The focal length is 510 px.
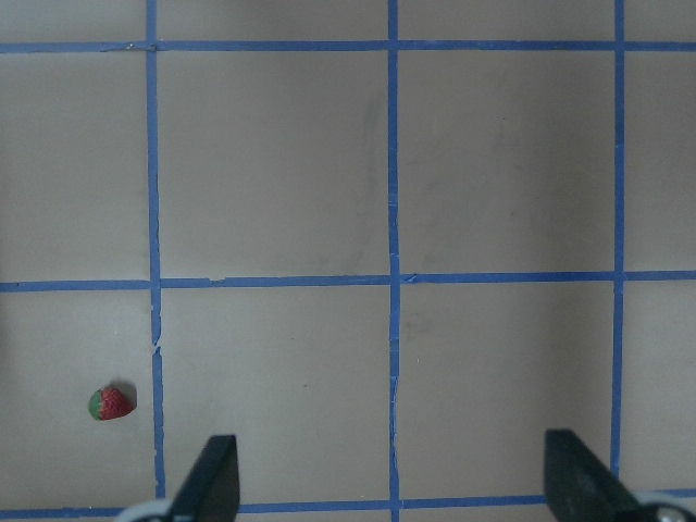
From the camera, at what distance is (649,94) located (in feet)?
1.705

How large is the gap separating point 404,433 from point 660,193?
1.202 feet

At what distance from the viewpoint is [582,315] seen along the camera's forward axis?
1.731 ft

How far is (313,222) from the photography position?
0.514 meters

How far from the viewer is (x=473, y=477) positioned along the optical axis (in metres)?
0.530

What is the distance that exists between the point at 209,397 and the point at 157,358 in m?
0.066

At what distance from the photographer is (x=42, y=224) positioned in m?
0.504

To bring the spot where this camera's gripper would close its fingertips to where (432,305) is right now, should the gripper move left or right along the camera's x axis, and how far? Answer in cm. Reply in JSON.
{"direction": "right", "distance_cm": 7.3}

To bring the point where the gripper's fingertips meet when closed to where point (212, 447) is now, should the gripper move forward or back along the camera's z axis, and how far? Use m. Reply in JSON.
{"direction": "back", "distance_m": 0.023}

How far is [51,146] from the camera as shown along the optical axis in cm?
50.1

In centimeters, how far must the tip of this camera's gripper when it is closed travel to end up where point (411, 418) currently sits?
38.3

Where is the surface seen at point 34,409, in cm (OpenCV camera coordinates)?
(-32.1, 14.9, 51.1)

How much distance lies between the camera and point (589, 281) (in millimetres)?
526

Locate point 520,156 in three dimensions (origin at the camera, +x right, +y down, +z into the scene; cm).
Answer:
(17.5, -11.0, 51.8)

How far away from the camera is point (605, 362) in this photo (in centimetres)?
53.0

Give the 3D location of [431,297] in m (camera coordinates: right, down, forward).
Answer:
(0.084, 0.035, 0.521)

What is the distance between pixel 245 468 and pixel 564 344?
356mm

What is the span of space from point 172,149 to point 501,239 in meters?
0.347

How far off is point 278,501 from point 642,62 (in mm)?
589

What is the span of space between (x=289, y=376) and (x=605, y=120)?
419 mm

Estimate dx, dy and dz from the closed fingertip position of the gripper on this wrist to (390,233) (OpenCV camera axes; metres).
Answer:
(0.030, -0.089, 0.357)

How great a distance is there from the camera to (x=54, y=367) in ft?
1.674
